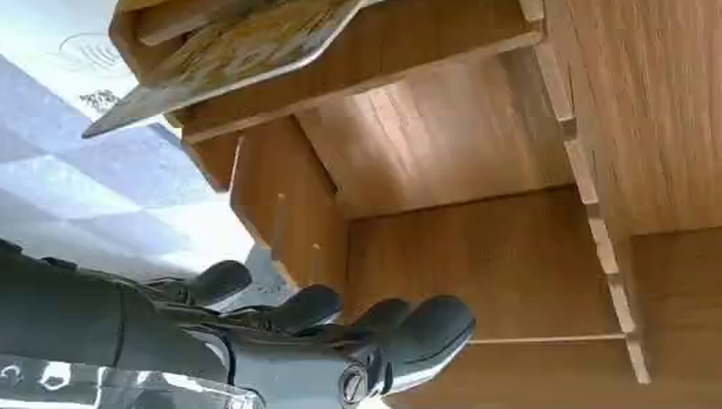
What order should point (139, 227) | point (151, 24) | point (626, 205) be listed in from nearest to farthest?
1. point (151, 24)
2. point (626, 205)
3. point (139, 227)

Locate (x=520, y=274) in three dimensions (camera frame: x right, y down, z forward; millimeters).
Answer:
(52, 23, 204)

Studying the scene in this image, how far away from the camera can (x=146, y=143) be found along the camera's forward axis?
6.610 ft

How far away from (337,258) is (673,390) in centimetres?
11.9

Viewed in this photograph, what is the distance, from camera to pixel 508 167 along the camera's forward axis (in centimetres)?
21.0

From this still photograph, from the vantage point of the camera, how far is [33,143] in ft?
6.806

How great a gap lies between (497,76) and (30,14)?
164 mm

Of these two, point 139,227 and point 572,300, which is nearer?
point 572,300

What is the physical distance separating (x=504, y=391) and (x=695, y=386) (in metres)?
0.059

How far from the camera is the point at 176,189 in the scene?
2360 millimetres

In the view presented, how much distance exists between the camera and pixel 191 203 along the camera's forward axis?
246.7cm

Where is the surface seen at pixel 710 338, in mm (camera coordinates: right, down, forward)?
(107, 41, 194)

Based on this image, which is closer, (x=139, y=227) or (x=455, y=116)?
(x=455, y=116)

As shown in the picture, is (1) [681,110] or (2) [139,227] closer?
(1) [681,110]

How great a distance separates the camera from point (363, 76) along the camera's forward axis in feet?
0.464

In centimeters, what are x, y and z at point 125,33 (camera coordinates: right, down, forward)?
(-6.3, -4.5, 15.1)

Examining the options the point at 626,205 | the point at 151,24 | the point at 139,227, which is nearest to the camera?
the point at 151,24

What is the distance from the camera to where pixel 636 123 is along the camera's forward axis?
0.182 m

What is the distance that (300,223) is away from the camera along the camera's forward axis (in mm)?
217

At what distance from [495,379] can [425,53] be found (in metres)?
0.134

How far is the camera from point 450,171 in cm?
21.7

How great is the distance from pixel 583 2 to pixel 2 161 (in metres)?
2.557

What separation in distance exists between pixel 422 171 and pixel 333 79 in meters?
0.082
